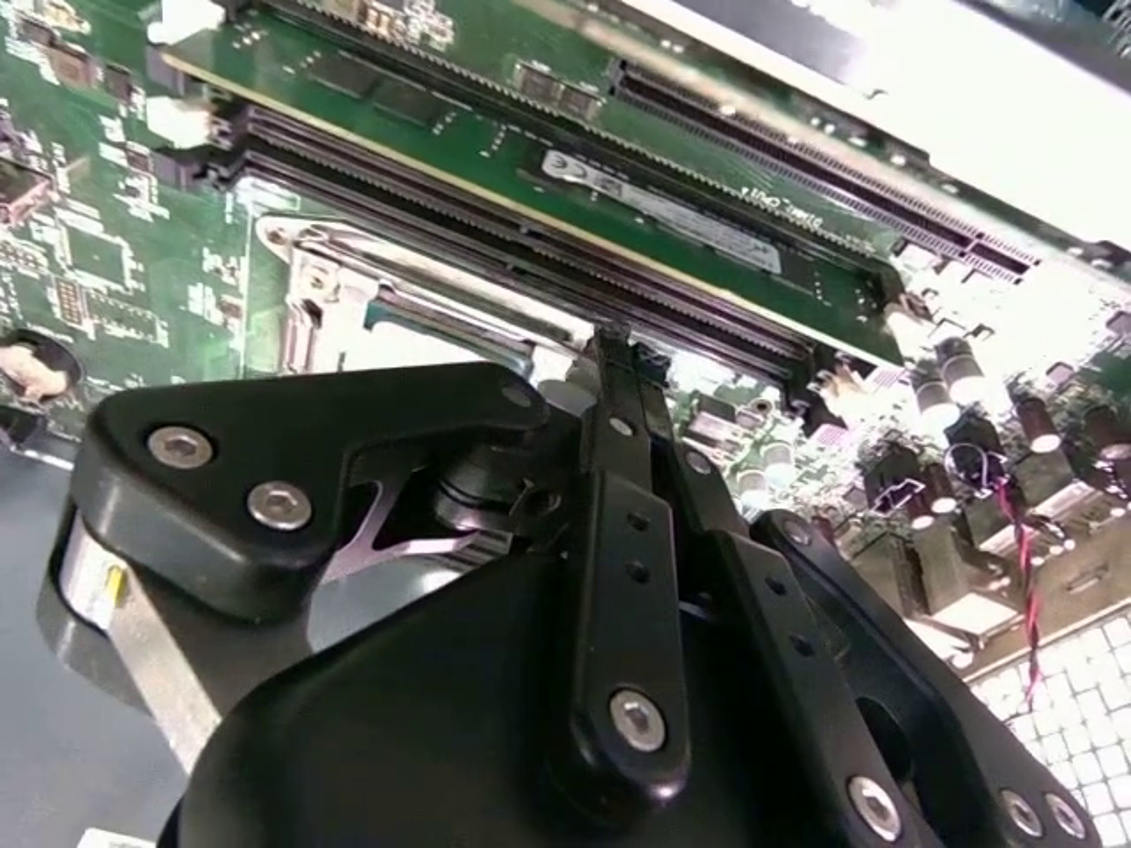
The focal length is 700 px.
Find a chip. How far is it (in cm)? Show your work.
Pixel: (340, 71)
Endpoints: (318, 60), (372, 87)
Size in the image = sqrt((372 - 318)^2 + (87 - 60)^2) = 60 px
Physical size: about 1.0 cm
Depth = focal length * physical size / size in the image = 700 * 1.0 / 60 = 11.7 cm
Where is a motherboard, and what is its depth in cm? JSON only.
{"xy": [265, 186], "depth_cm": 15.7}
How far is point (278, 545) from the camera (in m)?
0.068
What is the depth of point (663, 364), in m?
0.170
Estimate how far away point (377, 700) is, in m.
0.060
